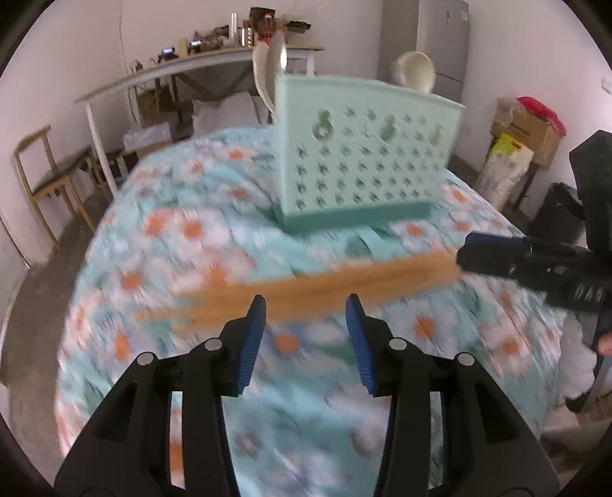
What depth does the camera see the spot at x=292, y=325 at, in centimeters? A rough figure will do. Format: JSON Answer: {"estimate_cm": 15}
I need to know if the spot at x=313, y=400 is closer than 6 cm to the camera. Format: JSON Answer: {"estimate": false}
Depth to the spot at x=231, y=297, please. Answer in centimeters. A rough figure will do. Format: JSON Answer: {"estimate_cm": 16}
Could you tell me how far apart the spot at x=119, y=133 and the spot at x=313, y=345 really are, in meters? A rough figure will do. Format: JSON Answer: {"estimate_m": 2.37}
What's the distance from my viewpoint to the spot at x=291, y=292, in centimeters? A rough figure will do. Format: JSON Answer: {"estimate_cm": 16}
